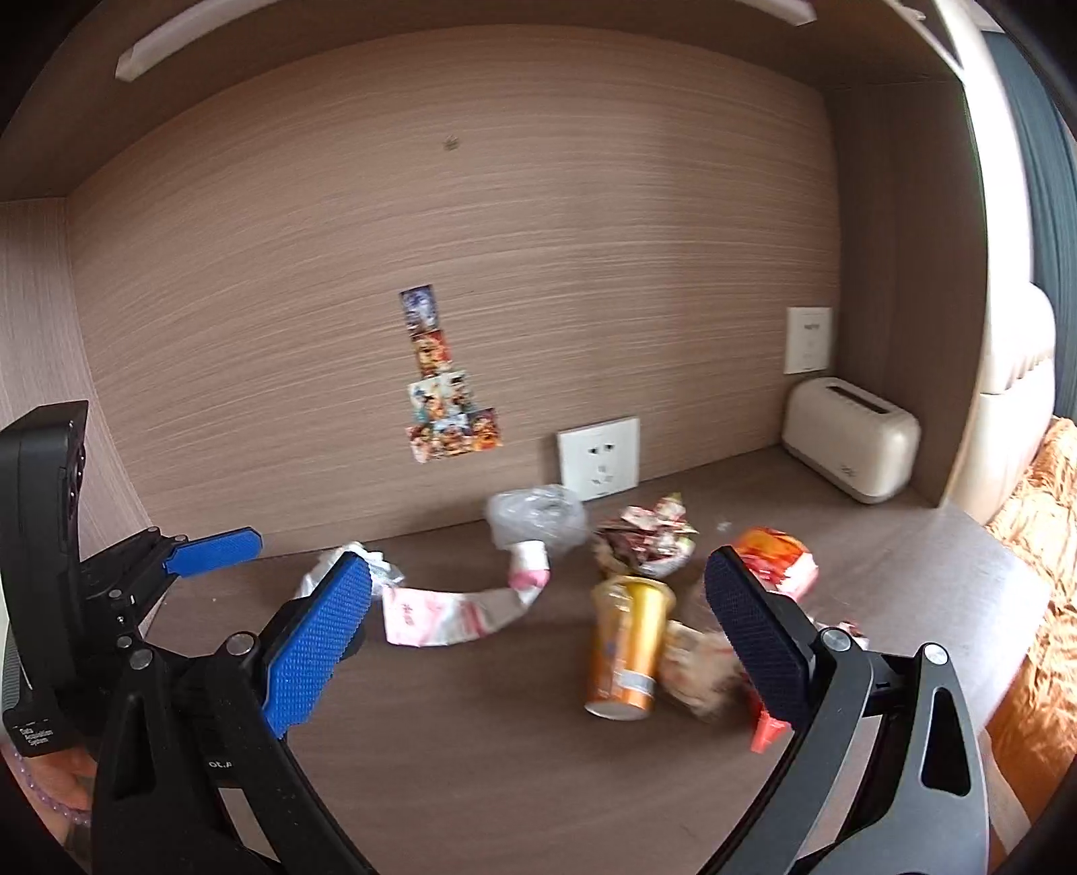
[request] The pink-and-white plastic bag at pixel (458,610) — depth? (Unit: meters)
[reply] 0.314 meters
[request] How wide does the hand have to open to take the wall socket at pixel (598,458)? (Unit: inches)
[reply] 3.5 inches
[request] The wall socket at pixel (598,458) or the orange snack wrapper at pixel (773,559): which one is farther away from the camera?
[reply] the wall socket
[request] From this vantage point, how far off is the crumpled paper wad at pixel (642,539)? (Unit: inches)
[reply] 12.2 inches
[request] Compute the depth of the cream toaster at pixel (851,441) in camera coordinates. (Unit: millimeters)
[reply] 354 millimeters
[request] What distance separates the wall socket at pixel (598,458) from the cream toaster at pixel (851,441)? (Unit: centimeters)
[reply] 28.6 centimeters
